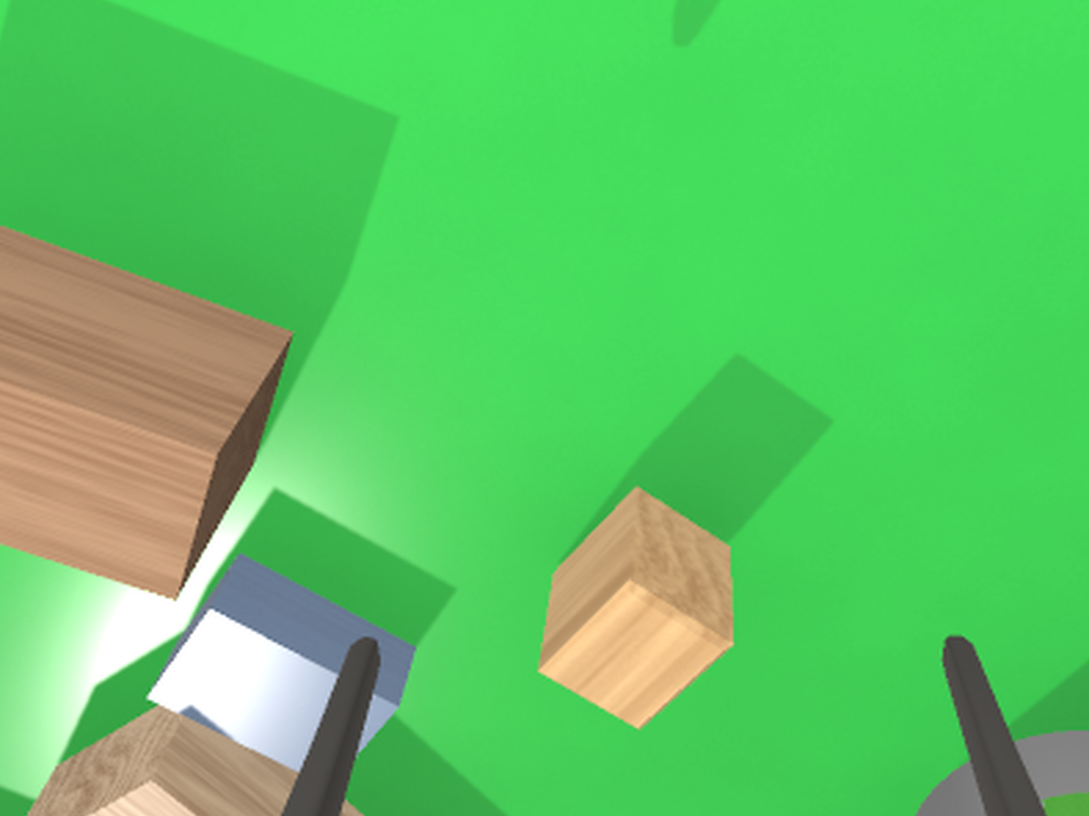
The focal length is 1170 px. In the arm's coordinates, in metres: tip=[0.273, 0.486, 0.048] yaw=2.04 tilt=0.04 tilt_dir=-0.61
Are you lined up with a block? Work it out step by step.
Block: pixel (638, 610)
Where the gripper would land: (668, 400)
Offset right in the picture ≈ -0.005 m
Offset up in the picture ≈ -0.022 m
Picture right, in the arm's axes = (cos(yaw), sin(yaw)) = (cos(2.04), sin(2.04)) = (-0.452, 0.892)
Picture up, in the arm's axes = (-sin(yaw), cos(yaw)) = (-0.892, -0.452)
Move = offset right × picture right + offset up × picture up = -0.005 × (-0.452, 0.892) + (-0.022) × (-0.892, -0.452) = (0.022, 0.005) m
Goal = tip + move = (0.273, 0.486) + (0.022, 0.005) = (0.295, 0.491) m
Distance to move = √(0.022² + 0.005²) = 0.023 m
Lined up (within 0.02 m)? 0.023 ≥ 0.02, so no
